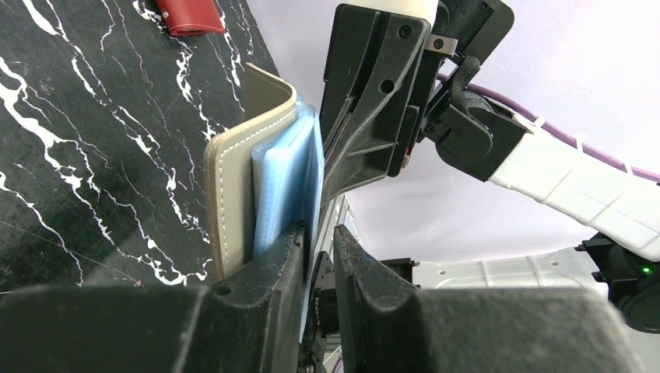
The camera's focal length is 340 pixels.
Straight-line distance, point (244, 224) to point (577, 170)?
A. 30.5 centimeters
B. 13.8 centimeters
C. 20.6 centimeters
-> A
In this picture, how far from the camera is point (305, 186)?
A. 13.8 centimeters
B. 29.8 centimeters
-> A
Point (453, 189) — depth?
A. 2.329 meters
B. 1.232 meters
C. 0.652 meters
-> C
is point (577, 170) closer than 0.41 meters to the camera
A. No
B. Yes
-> B
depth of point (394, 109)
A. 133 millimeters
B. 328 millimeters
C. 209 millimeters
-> C
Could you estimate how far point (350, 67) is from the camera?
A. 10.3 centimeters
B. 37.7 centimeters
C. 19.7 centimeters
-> C
